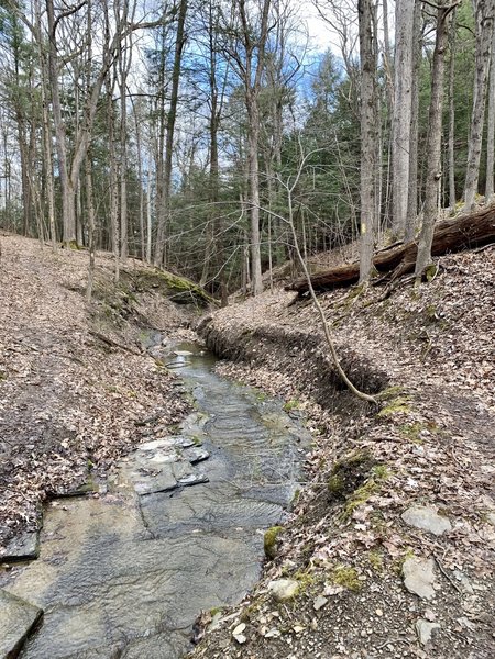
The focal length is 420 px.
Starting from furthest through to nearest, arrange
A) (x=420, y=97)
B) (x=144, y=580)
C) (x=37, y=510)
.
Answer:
(x=420, y=97) > (x=37, y=510) > (x=144, y=580)

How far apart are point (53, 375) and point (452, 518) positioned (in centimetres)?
767

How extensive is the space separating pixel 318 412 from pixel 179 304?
18.3m

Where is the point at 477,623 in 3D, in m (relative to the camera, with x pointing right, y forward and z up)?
(1.49, 2.71, -1.90)

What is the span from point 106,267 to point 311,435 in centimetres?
1679

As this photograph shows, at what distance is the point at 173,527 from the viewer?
555 cm

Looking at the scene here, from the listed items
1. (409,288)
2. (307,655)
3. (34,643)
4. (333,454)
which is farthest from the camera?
(409,288)

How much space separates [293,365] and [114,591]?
741 centimetres

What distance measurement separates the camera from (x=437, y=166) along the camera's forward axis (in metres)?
7.93

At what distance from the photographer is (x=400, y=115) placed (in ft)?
40.2

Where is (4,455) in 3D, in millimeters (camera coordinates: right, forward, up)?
(-3399, 5883, -1765)

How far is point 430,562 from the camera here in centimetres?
315

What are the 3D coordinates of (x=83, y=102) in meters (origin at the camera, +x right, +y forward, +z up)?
(-10.26, 26.19, 14.17)

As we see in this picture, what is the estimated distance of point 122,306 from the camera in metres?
18.1

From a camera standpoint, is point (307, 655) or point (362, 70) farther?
point (362, 70)

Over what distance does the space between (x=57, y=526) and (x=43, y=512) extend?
0.33m

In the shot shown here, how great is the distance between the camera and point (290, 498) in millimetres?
6094

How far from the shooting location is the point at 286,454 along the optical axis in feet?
24.2

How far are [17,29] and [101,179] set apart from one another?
1405 cm

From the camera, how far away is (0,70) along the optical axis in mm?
22312

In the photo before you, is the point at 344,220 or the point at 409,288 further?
the point at 344,220

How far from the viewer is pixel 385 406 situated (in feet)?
19.9

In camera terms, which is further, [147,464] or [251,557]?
[147,464]
